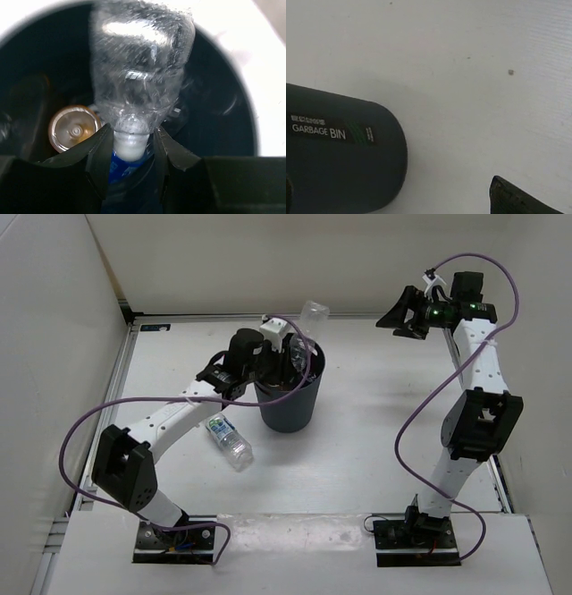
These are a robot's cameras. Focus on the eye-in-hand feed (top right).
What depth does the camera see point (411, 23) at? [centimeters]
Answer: 47.7 centimeters
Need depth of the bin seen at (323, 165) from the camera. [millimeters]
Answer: 342 millimeters
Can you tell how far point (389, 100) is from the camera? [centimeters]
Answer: 49.0 centimeters
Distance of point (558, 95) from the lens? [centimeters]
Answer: 35.7 centimeters
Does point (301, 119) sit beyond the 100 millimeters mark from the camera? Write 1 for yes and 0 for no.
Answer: 1
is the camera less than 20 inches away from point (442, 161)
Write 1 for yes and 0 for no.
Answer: 1
